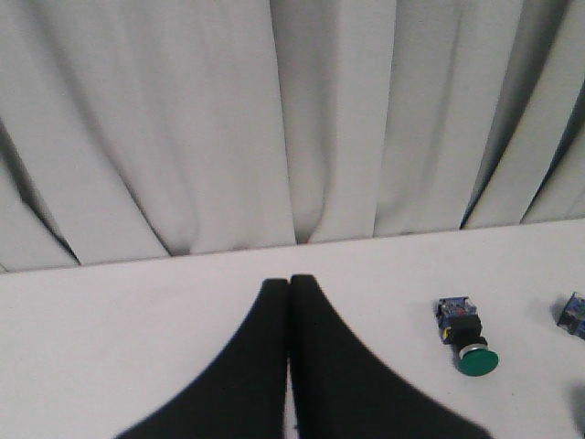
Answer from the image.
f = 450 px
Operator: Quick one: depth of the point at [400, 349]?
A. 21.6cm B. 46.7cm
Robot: B.
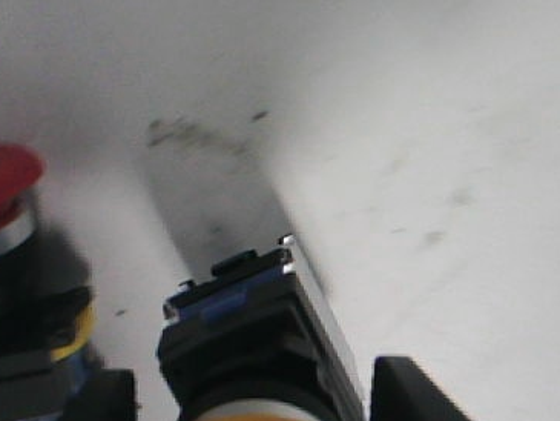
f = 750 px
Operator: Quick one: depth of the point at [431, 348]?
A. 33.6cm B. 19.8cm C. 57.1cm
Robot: B.
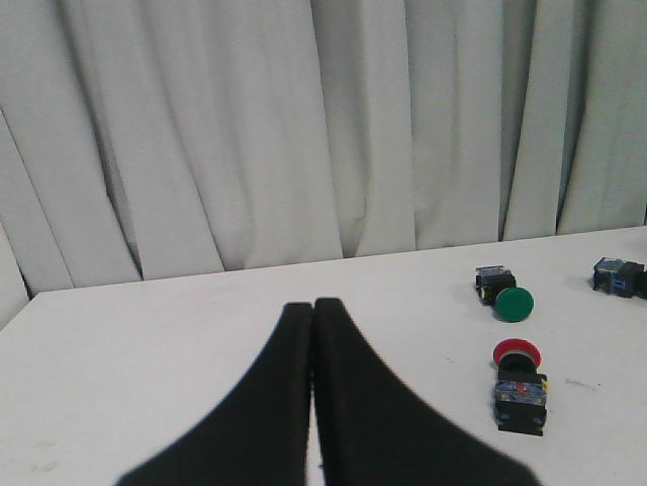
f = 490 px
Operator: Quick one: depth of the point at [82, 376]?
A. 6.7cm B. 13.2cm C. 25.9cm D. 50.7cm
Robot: D.
